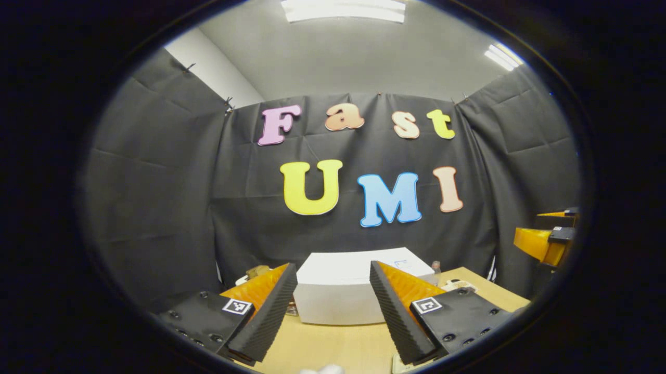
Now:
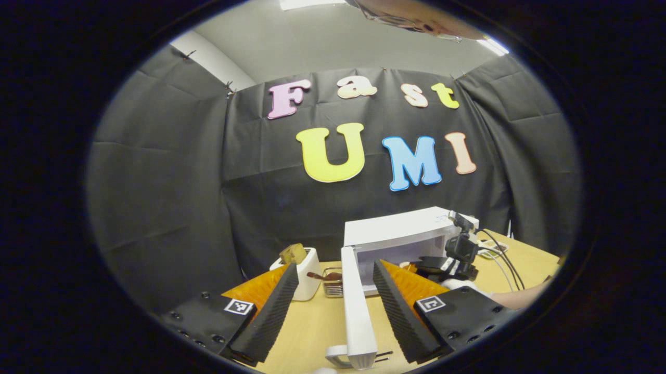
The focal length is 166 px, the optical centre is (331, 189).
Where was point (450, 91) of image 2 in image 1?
[447, 119]
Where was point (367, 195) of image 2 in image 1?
[338, 229]
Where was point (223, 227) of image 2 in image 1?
[208, 240]
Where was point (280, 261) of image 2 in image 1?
[246, 277]
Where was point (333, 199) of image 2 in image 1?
[308, 229]
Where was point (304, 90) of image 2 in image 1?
[294, 117]
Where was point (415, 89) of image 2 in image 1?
[408, 117]
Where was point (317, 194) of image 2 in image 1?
[293, 223]
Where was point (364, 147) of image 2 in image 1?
[341, 185]
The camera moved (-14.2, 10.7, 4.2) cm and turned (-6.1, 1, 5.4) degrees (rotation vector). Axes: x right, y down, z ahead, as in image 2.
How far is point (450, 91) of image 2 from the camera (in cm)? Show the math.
Match in image 1: (447, 119)
Lens distortion: too large to triangulate
Depth by eye ≈ 88.5 cm
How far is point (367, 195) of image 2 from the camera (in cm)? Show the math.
Match in image 1: (338, 229)
Lens distortion: small
Without the rotation = (338, 229) rotated by (6.1, -1, -5.4) degrees = (338, 210)
Parallax in x = 338 - 367 = -29 px
Pixels from centre = 338 - 331 = 7 px
Depth = (focal length · move right - pixels from centre · move ahead) / parallax = (166 · (-14.2) - 7 · 4.2) / (-29) = (-2357.2 - 29.4) / (-29) = -2386.6 / (-29) = 82.3 cm
